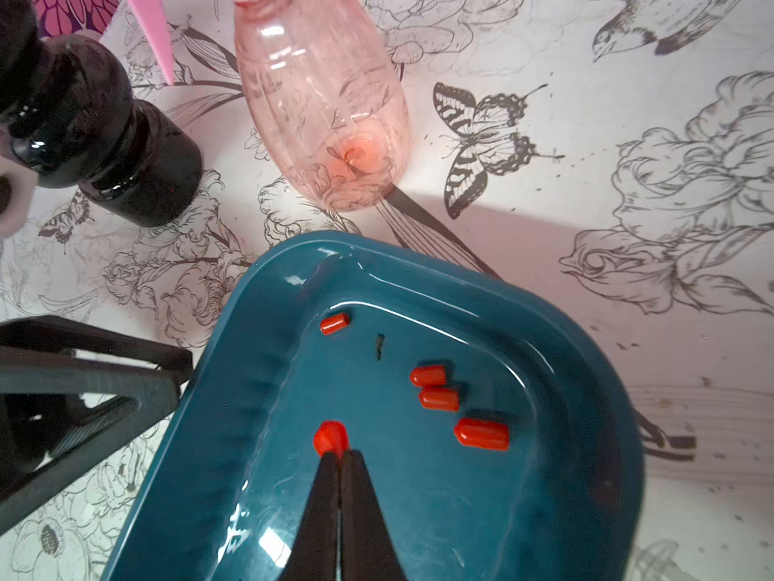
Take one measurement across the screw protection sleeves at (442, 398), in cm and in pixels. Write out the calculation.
Real size ≈ 2.0 cm
Edge pixels: (419, 396), (459, 401)
Size in pixels = sqrt((459 - 419)^2 + (401 - 396)^2) = 40 px
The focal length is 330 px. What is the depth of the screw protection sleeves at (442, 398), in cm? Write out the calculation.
Depth = focal length * real size / size in pixels = 330 * 2.0 / 40 = 16.5 cm
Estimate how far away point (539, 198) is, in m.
0.185
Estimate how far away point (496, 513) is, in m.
0.151
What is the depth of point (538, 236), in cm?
17.9
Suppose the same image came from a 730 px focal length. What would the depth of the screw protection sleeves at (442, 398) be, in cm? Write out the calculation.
Depth = focal length * real size / size in pixels = 730 * 2.0 / 40 = 36.5 cm
